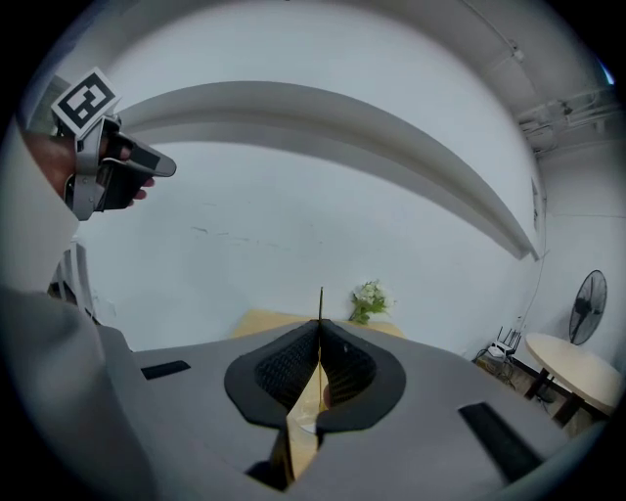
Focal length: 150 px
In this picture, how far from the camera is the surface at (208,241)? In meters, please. 0.479
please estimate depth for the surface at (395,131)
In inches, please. 16.1
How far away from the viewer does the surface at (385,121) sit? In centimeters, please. 37.9
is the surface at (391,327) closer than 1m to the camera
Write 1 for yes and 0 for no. 1
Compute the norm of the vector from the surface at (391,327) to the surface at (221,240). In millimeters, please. 790
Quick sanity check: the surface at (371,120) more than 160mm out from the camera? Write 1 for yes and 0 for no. 1
